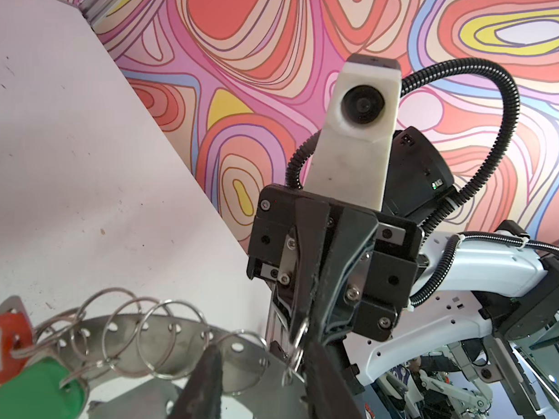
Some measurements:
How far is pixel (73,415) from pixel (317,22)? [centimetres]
~69.6cm
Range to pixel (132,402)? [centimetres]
Estimated at 12.0cm.
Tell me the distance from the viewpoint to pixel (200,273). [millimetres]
Estimated at 511mm.
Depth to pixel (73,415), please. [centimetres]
It's about 10.7cm away.
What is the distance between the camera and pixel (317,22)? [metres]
Somewhere near 0.627m.
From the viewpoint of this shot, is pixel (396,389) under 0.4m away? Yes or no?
no
